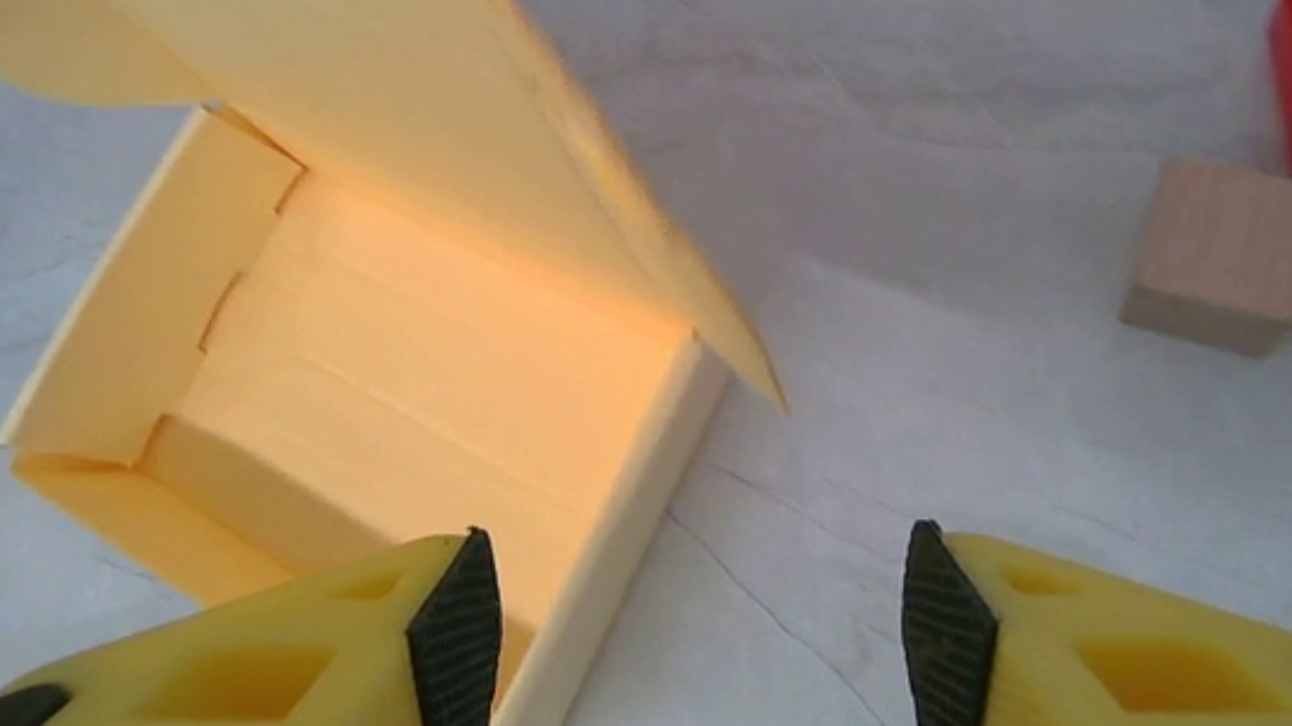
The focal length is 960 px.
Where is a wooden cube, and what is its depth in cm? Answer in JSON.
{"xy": [1227, 253], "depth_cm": 18.7}
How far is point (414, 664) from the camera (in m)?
0.069
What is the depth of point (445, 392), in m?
0.260
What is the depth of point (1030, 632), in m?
0.068
